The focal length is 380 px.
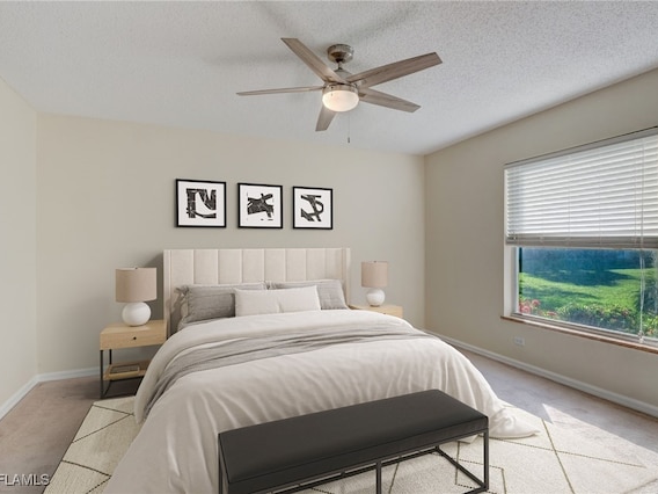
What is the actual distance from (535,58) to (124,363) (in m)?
4.43

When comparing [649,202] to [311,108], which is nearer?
[649,202]

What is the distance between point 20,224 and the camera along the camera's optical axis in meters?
3.45

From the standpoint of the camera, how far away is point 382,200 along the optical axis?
527cm

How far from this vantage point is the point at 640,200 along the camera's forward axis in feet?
9.74

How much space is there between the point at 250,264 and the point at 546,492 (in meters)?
3.28

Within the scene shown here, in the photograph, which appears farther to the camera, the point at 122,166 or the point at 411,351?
the point at 122,166

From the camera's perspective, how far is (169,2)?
2103 mm

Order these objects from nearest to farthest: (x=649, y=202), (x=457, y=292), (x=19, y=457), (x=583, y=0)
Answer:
(x=583, y=0) < (x=19, y=457) < (x=649, y=202) < (x=457, y=292)

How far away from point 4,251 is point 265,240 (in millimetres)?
2367

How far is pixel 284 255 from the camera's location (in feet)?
14.6

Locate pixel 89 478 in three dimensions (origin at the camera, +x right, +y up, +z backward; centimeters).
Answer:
(-133, -129, -217)

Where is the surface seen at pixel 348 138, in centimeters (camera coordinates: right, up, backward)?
(24, 132, -466)

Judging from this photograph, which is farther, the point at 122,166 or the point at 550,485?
the point at 122,166

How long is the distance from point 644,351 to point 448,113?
8.67ft

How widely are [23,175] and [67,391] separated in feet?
6.53

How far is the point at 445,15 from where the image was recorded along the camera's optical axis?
7.18 ft

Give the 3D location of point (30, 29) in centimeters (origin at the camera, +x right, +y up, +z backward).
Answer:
(-181, 132, -238)

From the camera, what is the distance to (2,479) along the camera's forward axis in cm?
222

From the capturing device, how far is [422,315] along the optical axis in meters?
5.52

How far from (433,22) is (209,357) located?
2434mm

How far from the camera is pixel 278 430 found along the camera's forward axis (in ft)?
5.94

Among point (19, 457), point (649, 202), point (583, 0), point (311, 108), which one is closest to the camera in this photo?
point (583, 0)
